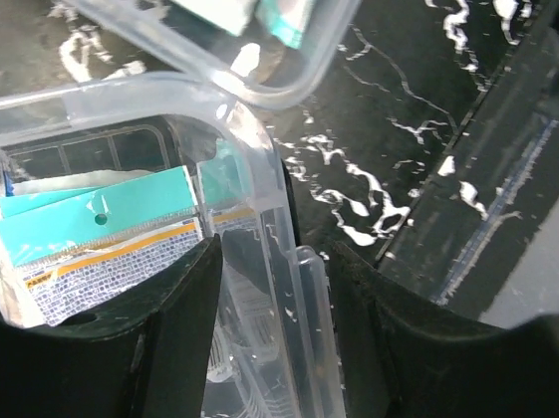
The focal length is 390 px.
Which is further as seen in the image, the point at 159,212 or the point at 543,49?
the point at 543,49

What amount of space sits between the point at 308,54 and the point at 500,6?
19.1 centimetres

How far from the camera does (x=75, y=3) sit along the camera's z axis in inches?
6.35

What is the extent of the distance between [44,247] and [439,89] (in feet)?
0.772

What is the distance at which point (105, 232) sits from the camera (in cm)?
16.0

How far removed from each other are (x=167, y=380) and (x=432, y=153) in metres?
0.227

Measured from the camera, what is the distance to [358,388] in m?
0.099

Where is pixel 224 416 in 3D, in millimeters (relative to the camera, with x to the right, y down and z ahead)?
(-34, 129, 244)

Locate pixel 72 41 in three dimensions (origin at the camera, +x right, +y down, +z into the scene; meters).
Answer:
(-0.092, -0.075, 0.170)

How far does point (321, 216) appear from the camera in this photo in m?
0.238

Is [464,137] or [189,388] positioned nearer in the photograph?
[189,388]

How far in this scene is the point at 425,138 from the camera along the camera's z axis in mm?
252

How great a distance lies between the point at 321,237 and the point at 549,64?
0.688 feet

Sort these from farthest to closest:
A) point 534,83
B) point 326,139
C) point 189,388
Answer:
point 534,83, point 326,139, point 189,388

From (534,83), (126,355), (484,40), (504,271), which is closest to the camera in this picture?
(126,355)

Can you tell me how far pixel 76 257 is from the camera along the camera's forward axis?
6.21 inches

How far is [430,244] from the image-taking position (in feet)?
0.907

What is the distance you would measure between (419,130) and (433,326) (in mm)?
201

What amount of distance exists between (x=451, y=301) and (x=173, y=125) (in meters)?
0.240

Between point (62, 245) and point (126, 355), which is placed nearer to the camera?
point (126, 355)

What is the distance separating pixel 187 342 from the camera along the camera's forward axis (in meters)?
0.099

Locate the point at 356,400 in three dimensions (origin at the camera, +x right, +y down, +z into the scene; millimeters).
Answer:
(20, 49, 100)

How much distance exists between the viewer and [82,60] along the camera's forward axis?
173 millimetres
